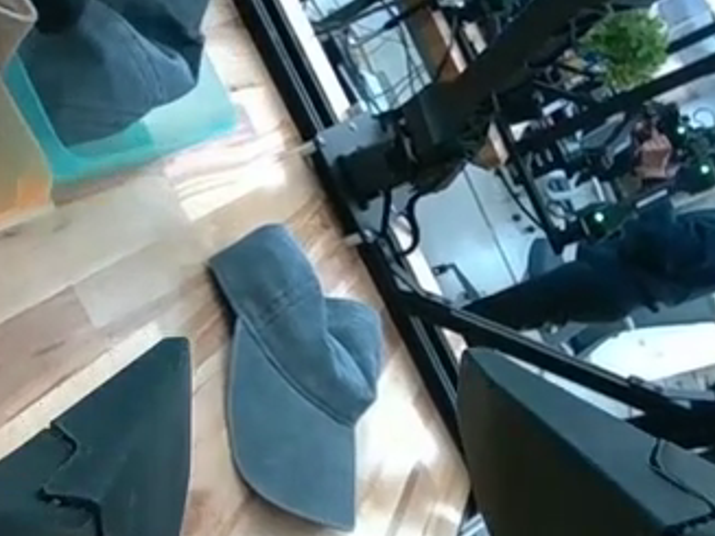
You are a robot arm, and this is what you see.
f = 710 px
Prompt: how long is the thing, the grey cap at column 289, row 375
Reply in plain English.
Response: It's about 0.22 meters long.

